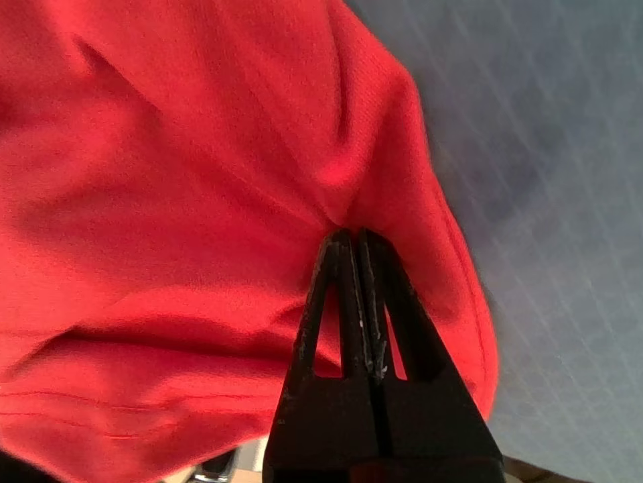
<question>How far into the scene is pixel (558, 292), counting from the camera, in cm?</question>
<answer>Approximately 11.1 centimeters.</answer>
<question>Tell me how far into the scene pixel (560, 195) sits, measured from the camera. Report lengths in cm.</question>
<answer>Approximately 9.5 centimeters.</answer>
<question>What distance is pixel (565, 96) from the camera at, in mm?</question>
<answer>Approximately 82 millimeters.</answer>
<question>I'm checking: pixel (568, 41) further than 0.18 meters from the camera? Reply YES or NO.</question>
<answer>NO.</answer>
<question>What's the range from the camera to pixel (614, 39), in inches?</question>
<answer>Approximately 3.0 inches.</answer>
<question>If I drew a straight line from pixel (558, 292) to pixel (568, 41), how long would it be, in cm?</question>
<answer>Approximately 6.2 centimeters.</answer>
